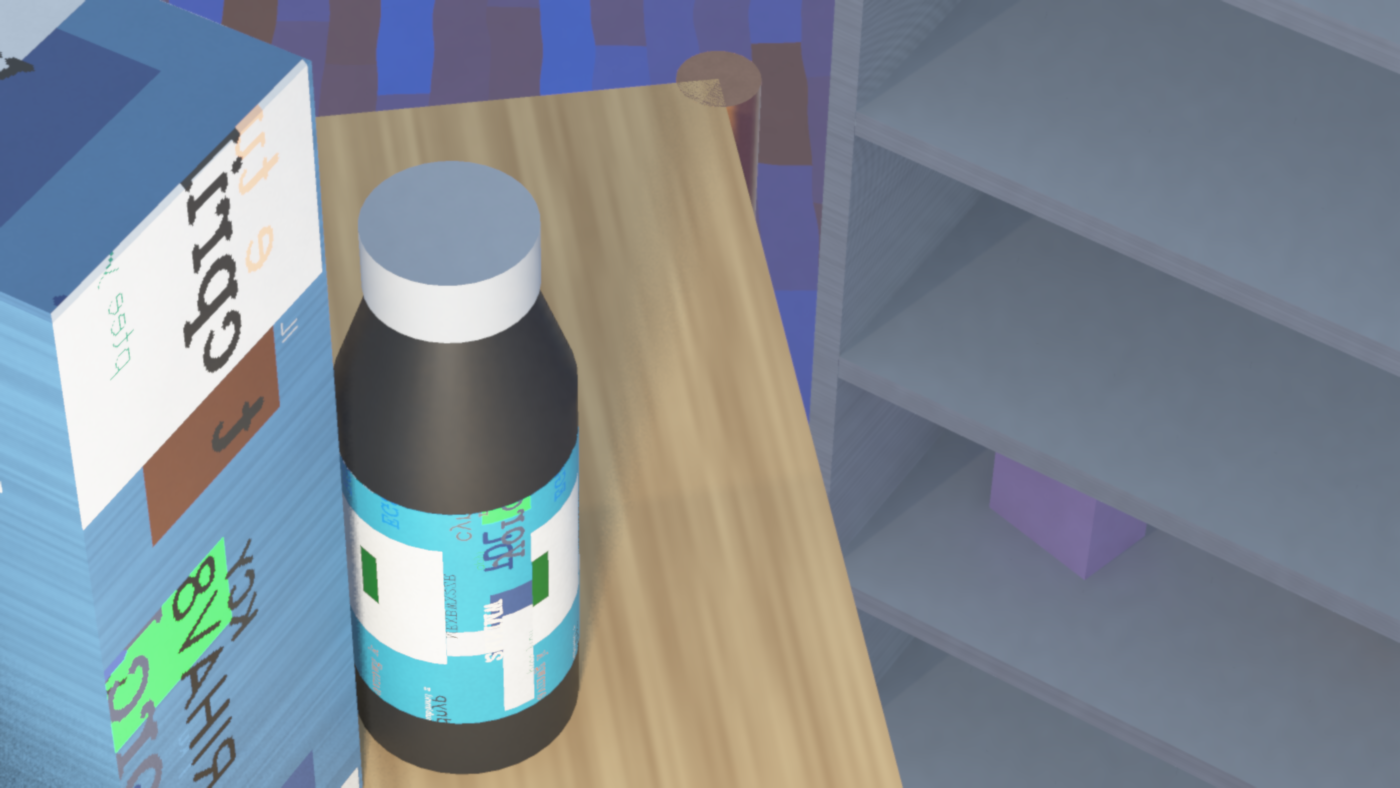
How wide does the bottle measure?
Answer: Somewhere near 4.1 cm.
